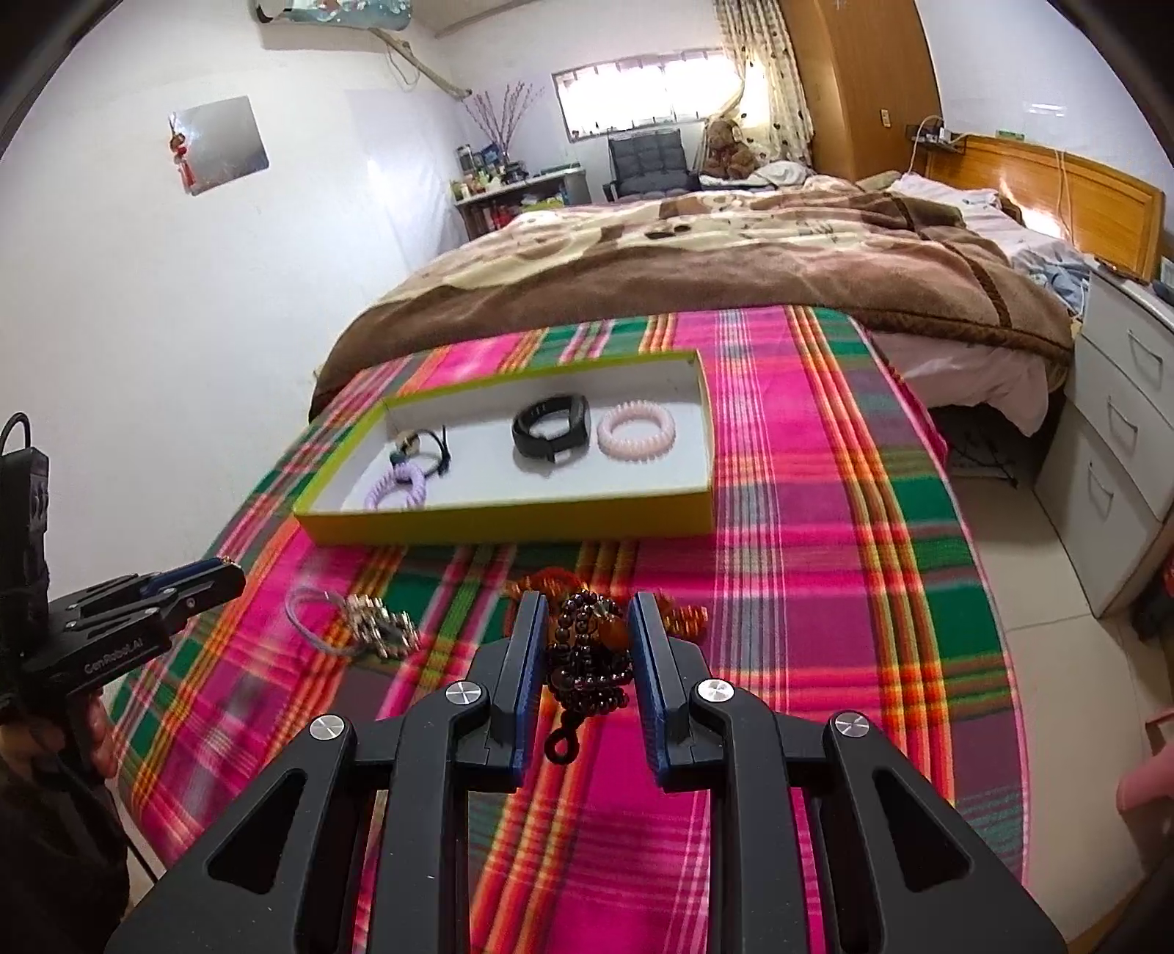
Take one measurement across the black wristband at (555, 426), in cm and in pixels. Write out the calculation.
Physical size ≈ 5.3 cm
Edge pixels: (516, 446), (589, 410)
Apparent size = √((589 - 516)² + (446 - 410)²) = 81 px
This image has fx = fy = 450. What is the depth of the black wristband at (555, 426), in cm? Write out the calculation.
Depth = focal length · physical size / apparent size = 450 · 5.3 / 81 = 29.4 cm
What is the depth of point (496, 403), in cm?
35.9
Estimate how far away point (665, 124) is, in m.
2.071
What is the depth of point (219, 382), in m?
1.101
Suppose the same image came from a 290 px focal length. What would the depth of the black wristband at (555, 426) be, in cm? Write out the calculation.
Depth = focal length · physical size / apparent size = 290 · 5.3 / 81 = 19.0 cm
